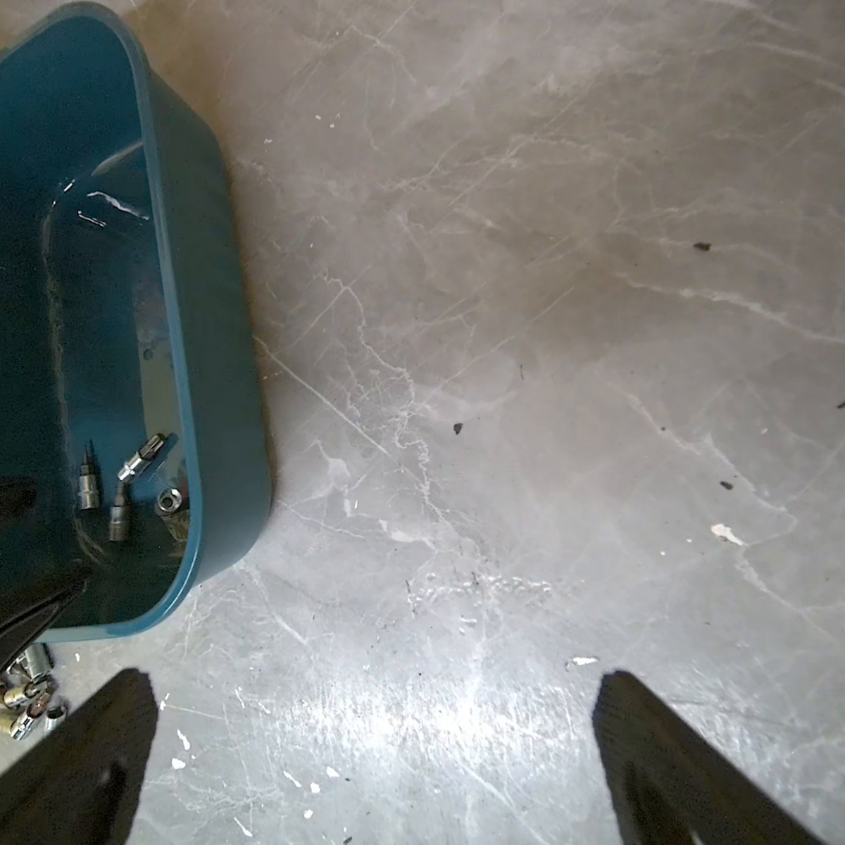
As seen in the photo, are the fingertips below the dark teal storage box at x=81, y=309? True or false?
true
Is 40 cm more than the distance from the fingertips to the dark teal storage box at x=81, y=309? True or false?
true
